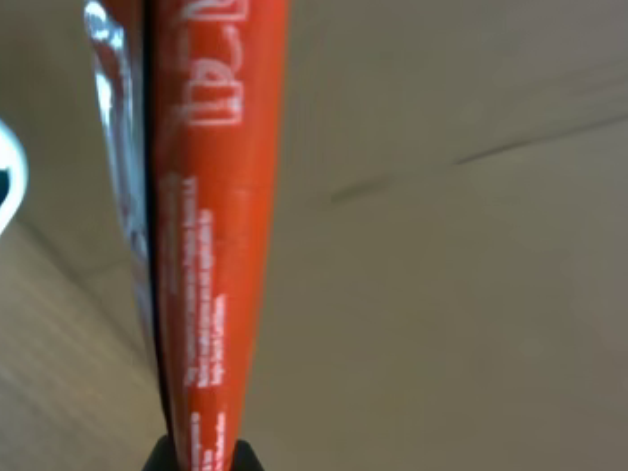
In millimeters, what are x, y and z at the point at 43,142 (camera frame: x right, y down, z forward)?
(-138, -48, 281)

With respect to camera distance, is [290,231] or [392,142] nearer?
[392,142]

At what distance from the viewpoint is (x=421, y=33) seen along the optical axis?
0.21m

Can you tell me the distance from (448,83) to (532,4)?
3.5 cm

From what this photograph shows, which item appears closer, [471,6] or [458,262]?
[471,6]

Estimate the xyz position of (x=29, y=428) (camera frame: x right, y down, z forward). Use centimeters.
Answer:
(-14.9, 10.2, 28.2)

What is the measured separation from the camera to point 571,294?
0.865 ft

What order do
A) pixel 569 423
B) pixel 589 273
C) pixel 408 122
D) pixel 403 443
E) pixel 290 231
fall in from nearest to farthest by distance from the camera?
pixel 408 122, pixel 589 273, pixel 290 231, pixel 569 423, pixel 403 443

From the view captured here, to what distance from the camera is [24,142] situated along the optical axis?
0.28 metres

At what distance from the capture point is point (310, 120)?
24.1 centimetres

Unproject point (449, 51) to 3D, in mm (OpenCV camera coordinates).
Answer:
(45, -63, 212)

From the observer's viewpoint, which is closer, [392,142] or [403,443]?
[392,142]

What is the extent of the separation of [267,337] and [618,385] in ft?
0.56

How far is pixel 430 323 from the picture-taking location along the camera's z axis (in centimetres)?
29.5

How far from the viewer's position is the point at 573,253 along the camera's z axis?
25.1 cm

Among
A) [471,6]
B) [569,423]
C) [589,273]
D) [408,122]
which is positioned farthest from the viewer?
[569,423]

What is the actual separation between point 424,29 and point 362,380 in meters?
0.20

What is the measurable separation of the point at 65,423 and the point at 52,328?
0.175ft

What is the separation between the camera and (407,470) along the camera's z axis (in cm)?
37.9

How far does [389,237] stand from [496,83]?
8.1 centimetres

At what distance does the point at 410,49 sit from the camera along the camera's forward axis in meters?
0.21

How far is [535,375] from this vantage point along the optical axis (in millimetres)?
299

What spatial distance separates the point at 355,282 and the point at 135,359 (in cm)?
15.9
